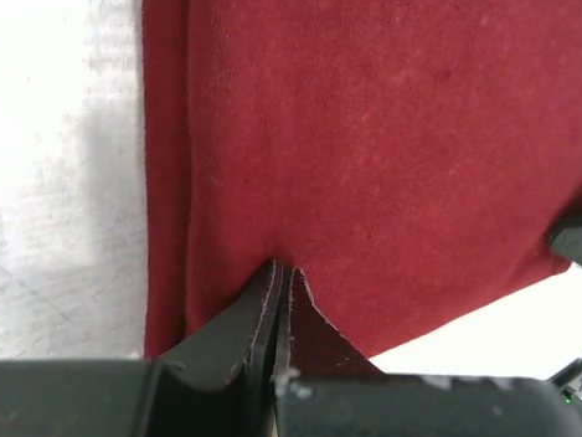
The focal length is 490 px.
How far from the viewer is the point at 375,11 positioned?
0.13 metres

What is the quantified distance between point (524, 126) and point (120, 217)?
0.16 metres

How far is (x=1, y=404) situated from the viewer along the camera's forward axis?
3.2 centimetres

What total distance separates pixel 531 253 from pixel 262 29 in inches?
8.21

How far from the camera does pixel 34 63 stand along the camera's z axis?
0.09 m

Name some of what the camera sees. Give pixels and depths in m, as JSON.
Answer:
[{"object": "hem", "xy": [166, 204], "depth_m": 0.119}]

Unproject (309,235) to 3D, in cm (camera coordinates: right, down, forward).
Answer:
(0.6, 0.5, 15.3)

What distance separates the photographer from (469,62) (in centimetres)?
16.0

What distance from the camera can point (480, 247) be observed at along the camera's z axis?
22.1 centimetres

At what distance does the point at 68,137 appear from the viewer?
0.328ft

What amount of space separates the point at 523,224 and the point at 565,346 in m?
0.24

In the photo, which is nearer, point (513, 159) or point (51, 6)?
point (51, 6)

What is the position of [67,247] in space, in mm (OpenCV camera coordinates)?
(-51, 7, 111)

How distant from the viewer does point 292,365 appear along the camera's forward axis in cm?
7.4

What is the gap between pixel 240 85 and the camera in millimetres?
114

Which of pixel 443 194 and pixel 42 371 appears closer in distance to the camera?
pixel 42 371

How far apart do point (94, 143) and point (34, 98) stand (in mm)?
15

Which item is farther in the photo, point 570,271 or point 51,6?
point 570,271
